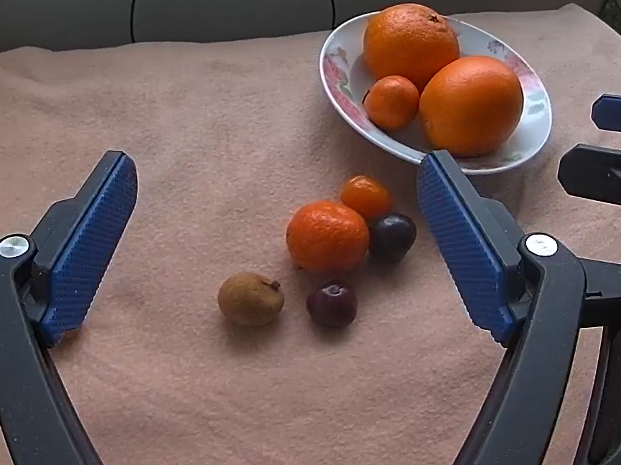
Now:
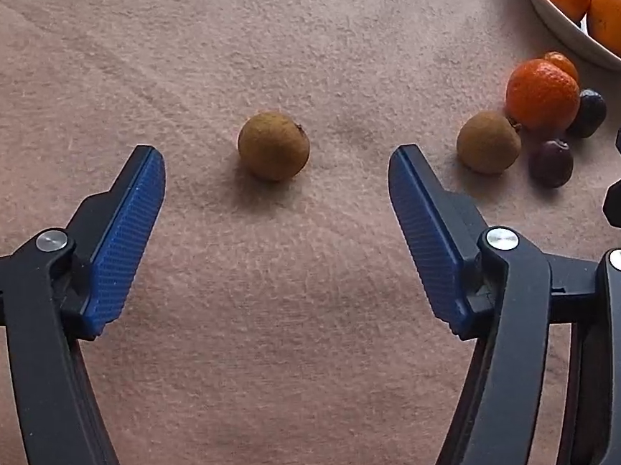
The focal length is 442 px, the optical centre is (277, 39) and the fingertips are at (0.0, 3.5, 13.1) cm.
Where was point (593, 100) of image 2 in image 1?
[393, 228]
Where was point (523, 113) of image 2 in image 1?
[302, 259]
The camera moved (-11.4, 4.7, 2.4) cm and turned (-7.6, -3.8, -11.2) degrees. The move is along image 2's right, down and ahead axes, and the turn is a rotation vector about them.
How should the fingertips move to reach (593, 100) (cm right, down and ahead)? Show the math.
Same point in image 1: (393, 228)
Lens distortion: too large to triangulate
Depth by eye ≈ 19.0 cm
Right of the camera ≈ 16.9 cm
Down from the camera ≈ 3.3 cm
From the fingertips = (right, down, depth) − fingertips = (16.9, 3.3, 19.0) − (0.0, 3.5, 13.1) = (16.9, -0.2, 5.9) cm
Would the fingertips close on that exact spot? no
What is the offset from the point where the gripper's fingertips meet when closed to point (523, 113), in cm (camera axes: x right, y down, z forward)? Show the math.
Same point in image 1: (302, 259)
Lens distortion: too large to triangulate
Depth by eye ≈ 18.8 cm
Right of the camera ≈ 11.9 cm
Down from the camera ≈ 3.6 cm
From the fingertips = (right, down, depth) − fingertips = (11.9, 3.6, 18.8) − (0.0, 3.5, 13.1) = (11.9, 0.1, 5.7) cm
Would the fingertips close on that exact spot? no
